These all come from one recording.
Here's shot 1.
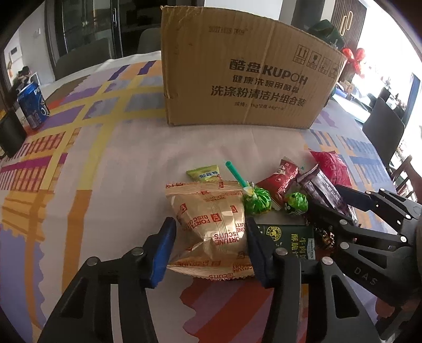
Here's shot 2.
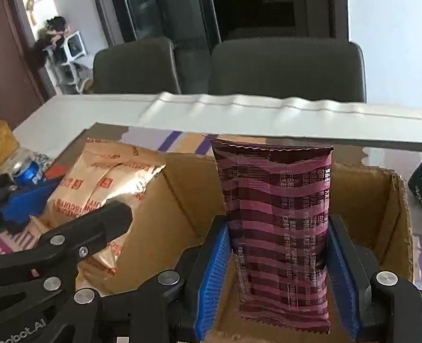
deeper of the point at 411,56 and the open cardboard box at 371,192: The point at 411,56.
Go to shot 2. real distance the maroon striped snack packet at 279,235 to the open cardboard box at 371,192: 16.0 cm.
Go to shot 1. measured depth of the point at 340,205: 12.9 cm.
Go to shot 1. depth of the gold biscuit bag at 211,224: 10.1 cm.
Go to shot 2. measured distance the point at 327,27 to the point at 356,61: 91.7 cm.
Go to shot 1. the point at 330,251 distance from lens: 11.5 cm.
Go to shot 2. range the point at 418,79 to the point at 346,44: 84.7 cm.
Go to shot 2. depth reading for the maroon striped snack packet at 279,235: 10.3 cm.
